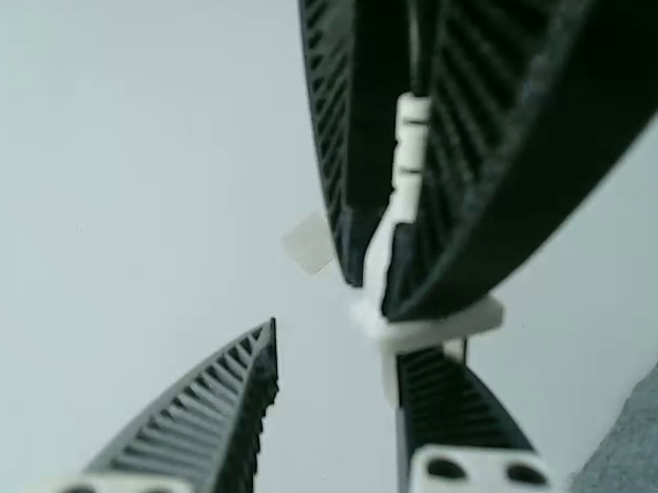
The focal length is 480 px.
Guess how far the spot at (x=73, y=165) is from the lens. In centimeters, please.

57 cm

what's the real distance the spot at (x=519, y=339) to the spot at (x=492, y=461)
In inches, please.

18 in

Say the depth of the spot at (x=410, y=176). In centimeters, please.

9 cm

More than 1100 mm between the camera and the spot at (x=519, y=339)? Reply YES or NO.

NO

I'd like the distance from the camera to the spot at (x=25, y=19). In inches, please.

25 in

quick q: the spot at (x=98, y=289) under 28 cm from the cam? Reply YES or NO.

NO

